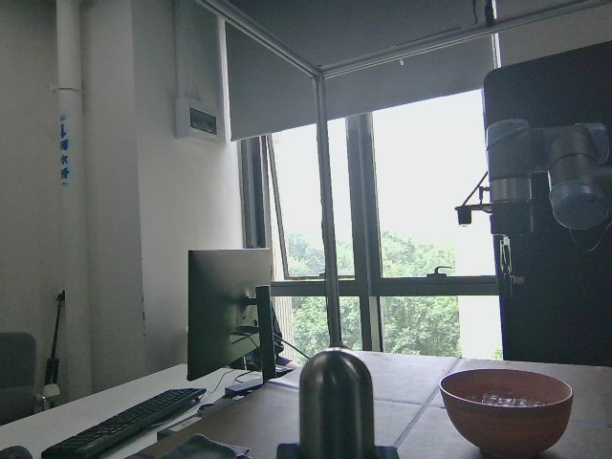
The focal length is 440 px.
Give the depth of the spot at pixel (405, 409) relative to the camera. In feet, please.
3 ft
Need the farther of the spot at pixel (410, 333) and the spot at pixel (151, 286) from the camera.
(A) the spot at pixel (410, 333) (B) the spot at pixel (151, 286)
(A)
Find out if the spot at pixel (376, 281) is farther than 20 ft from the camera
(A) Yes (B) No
(B)
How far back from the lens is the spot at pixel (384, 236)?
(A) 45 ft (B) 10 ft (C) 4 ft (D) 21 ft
(B)
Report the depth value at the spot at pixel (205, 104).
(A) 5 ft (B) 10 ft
(B)
